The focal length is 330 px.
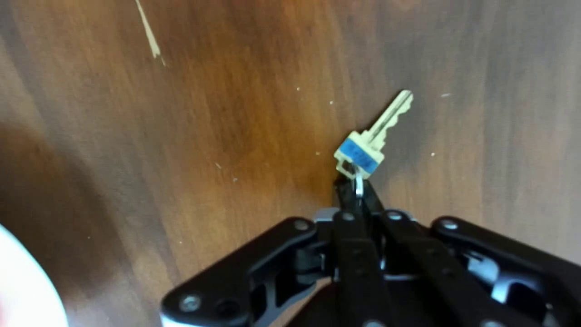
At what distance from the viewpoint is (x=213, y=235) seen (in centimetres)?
16.5

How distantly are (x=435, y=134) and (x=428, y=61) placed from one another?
0.122 ft

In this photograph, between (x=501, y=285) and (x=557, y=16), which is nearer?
(x=501, y=285)

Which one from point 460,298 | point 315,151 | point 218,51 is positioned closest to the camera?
point 460,298

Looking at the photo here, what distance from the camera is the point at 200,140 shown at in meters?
0.148

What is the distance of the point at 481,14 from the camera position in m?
0.153

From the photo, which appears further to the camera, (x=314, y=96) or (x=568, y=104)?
(x=568, y=104)

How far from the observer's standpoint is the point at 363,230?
118mm

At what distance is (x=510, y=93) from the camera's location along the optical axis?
17.0cm

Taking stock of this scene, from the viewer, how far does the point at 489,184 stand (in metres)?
0.187

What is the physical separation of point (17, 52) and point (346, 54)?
128 mm

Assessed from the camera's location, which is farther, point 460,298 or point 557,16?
point 557,16

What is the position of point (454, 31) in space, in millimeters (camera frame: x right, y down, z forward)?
(75, -62, 154)

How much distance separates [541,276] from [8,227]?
200mm

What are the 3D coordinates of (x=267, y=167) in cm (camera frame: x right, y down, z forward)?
(-1.2, 0.1, 15.8)

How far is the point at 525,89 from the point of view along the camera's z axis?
6.71 inches

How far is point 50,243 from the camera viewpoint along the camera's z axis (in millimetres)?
150

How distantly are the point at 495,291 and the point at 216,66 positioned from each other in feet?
0.427

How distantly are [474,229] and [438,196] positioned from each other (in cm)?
6.7

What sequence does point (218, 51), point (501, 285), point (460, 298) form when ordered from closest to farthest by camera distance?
1. point (460, 298)
2. point (501, 285)
3. point (218, 51)

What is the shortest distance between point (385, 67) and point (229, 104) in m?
0.073

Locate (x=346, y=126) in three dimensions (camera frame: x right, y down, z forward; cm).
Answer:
(2.6, -1.9, 15.9)

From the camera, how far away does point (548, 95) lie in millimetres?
174
